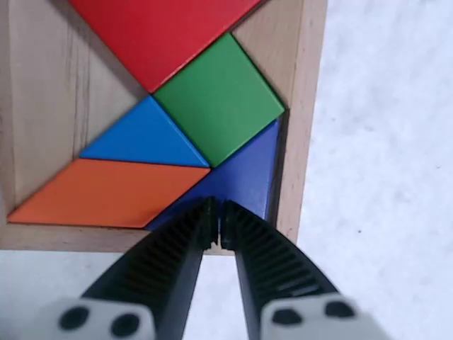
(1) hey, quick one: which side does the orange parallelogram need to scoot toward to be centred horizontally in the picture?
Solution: right
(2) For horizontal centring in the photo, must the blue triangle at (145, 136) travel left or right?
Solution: right
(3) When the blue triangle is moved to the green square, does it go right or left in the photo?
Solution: right
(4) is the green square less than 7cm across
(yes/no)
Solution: Yes
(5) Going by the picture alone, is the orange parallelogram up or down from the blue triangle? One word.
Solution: down
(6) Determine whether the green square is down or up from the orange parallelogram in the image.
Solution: up
